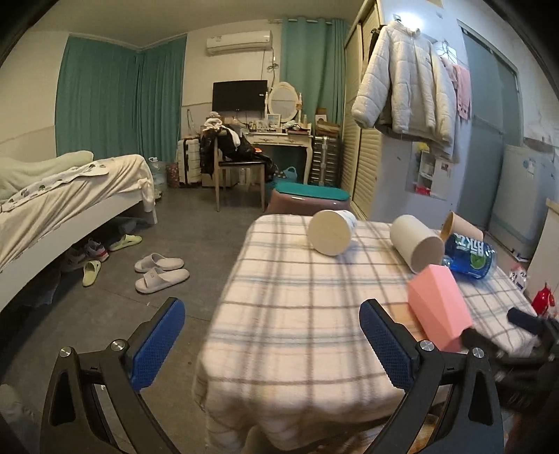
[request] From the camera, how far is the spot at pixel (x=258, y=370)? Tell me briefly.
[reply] Roughly 159 mm.
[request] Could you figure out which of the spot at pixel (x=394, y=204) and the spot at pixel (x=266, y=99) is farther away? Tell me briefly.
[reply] The spot at pixel (x=266, y=99), it's more distant.
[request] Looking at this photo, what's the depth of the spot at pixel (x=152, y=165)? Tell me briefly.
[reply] 2275 mm or so.
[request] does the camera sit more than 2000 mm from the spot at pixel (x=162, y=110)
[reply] yes
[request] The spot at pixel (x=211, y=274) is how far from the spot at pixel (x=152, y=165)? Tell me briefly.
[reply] Just about 1997 mm.
